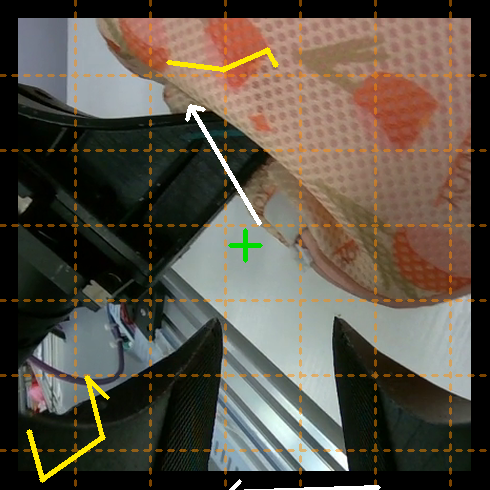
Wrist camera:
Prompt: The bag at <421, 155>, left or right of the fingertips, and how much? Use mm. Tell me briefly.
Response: For the bag at <421, 155>: 40 millimetres right.

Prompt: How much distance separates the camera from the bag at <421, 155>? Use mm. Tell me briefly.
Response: Roughly 110 millimetres from the viewpoint.

